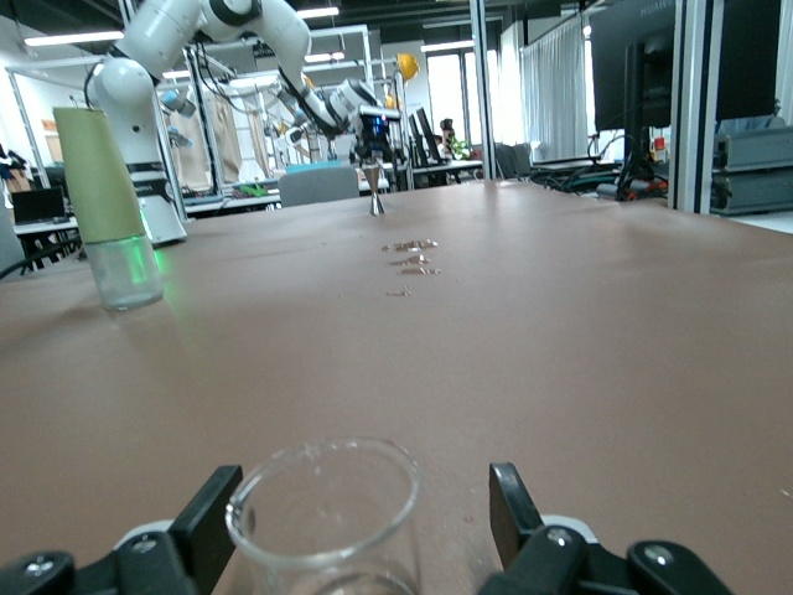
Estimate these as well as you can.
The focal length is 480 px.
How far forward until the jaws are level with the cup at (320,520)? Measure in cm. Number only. 2.7
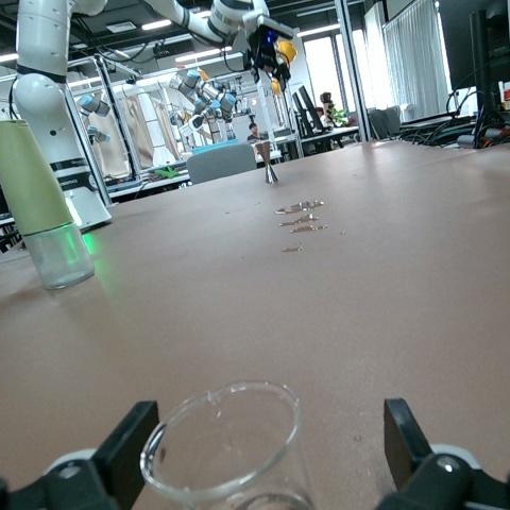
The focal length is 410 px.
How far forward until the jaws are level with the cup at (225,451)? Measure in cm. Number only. 2.5
